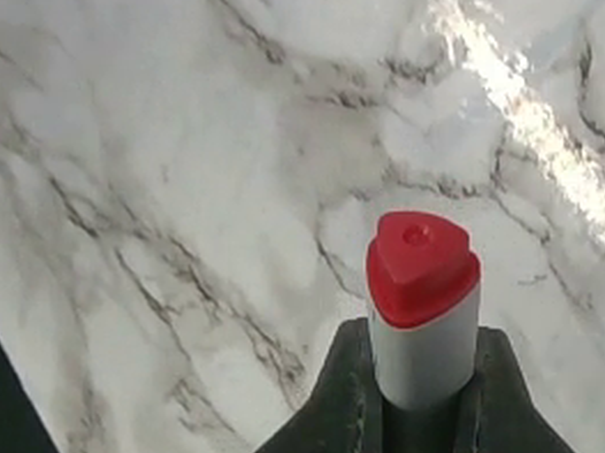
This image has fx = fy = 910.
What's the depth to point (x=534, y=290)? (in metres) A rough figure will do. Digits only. 0.23
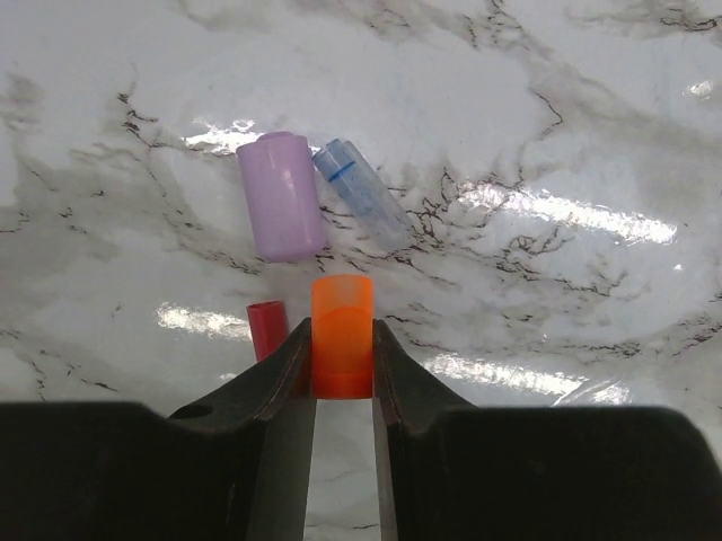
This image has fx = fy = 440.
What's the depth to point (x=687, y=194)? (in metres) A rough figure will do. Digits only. 0.17
